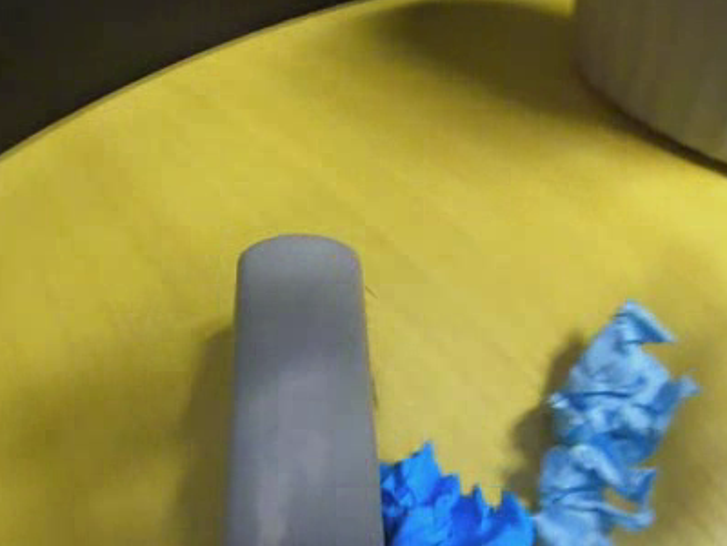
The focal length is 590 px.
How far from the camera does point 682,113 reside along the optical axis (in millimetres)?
259

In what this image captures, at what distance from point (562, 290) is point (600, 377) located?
0.192 ft

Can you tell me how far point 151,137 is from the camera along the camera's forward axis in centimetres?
31.3

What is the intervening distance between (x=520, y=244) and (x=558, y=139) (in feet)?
0.310

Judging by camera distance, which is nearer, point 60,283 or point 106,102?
point 60,283

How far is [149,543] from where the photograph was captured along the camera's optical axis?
0.170 metres

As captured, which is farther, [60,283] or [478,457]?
[60,283]

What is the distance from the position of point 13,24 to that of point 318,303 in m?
0.260

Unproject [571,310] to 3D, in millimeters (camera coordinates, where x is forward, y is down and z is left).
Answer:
(227, 13, -84)

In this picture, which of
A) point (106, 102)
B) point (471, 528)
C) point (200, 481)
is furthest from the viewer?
point (106, 102)

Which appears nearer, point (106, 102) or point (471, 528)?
point (471, 528)

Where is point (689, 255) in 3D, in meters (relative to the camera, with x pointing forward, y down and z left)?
(0.245, -0.019, -0.152)

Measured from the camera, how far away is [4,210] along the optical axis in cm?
29.0

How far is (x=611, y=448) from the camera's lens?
17.0 centimetres

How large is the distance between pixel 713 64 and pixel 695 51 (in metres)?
0.010

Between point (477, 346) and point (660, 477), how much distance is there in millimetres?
89

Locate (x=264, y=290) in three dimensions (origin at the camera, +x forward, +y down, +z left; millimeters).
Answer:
(161, 5, 27)

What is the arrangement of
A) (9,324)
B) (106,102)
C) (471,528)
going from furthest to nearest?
(106,102) → (9,324) → (471,528)

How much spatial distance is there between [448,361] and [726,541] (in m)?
0.132

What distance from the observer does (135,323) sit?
23.3 cm

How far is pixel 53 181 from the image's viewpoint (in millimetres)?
300

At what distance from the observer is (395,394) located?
0.206 metres

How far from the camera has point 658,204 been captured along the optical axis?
26.6cm
